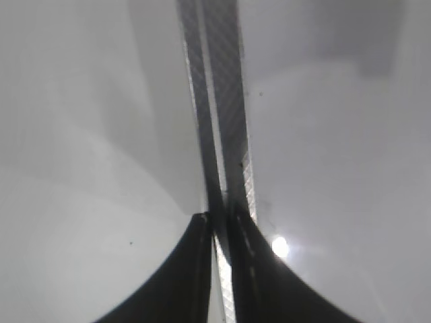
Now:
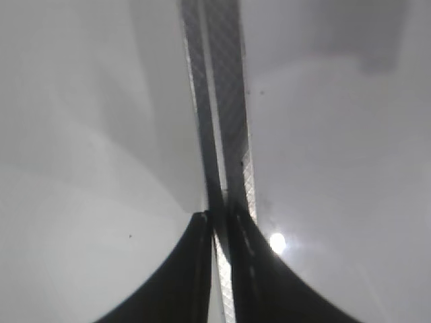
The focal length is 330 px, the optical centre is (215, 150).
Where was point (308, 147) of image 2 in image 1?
[310, 157]
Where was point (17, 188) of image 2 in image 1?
[26, 198]
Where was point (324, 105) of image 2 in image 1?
[326, 117]
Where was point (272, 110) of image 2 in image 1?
[274, 121]
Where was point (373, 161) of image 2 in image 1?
[374, 171]
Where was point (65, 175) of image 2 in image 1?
[73, 185]
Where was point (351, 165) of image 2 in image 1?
[352, 175]
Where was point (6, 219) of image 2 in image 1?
[15, 227]
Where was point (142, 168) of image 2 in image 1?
[148, 178]
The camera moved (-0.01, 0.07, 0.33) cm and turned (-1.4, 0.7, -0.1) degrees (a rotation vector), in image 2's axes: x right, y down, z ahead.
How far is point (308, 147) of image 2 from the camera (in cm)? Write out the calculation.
In image 1: (310, 157)
Lens distortion: small
Corrected for the turn = (310, 157) rotated by (1.4, -0.7, 0.1) degrees = (306, 149)
Disparity in x = 306 − 308 = -2 px, too small to triangulate
Depth ≈ 13.1 cm
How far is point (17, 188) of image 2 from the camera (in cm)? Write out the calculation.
In image 1: (26, 198)
Lens distortion: small
Corrected for the turn = (26, 198) rotated by (1.4, -0.7, 0.1) degrees = (21, 190)
Disparity in x = 21 − 17 = 4 px, too small to triangulate
Depth ≈ 13.1 cm
